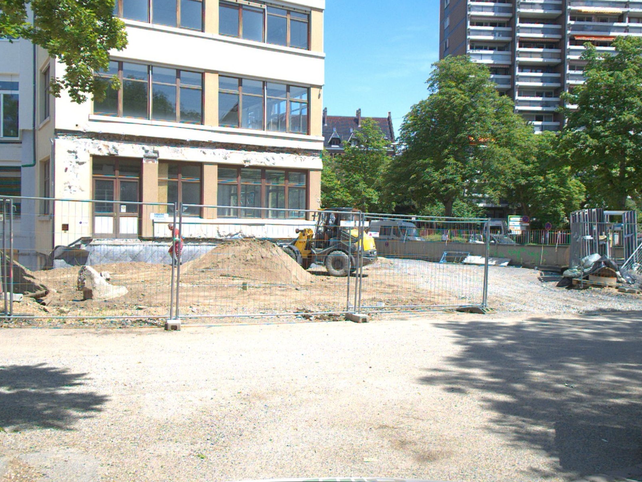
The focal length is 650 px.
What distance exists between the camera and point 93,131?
92.9ft

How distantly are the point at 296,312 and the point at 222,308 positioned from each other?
1525mm

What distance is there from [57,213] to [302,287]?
47.1 ft

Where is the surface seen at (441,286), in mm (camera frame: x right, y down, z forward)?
(3978, 1416, 21295)

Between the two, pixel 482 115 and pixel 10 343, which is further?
pixel 482 115

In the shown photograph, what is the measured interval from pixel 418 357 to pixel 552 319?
5650 mm

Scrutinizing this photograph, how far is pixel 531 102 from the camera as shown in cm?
7759

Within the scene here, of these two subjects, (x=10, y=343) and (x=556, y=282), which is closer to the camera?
(x=10, y=343)

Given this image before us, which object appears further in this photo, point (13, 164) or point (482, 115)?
point (482, 115)

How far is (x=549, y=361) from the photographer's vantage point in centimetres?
851

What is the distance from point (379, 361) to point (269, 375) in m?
1.68

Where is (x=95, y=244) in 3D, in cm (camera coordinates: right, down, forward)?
(-997, 12, 2860)

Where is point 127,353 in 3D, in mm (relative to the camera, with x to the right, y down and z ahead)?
(-2618, 1448, 8755)

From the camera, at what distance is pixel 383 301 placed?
1523 cm

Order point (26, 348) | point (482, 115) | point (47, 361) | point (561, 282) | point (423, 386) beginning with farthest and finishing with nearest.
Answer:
point (482, 115), point (561, 282), point (26, 348), point (47, 361), point (423, 386)

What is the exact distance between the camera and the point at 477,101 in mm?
42191

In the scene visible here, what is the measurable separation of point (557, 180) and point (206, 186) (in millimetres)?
36257

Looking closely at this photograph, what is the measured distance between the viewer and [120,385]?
6824 mm

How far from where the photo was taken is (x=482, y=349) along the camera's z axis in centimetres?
940

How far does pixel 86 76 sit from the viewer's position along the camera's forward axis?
1370cm

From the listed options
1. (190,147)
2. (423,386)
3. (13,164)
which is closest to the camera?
(423,386)

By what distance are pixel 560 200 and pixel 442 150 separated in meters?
22.7

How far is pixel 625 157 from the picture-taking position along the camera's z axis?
117ft
